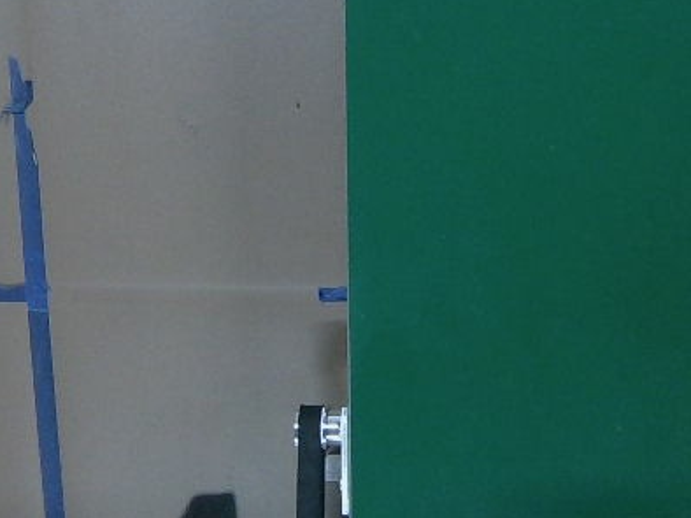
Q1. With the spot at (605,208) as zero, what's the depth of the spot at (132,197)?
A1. The depth gap between the spot at (605,208) and the farther spot at (132,197) is 0.093 m.

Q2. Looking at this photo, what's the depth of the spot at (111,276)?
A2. From the viewpoint of this photo, the spot at (111,276) is 0.408 m away.

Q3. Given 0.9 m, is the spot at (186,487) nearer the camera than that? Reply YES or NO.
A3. YES

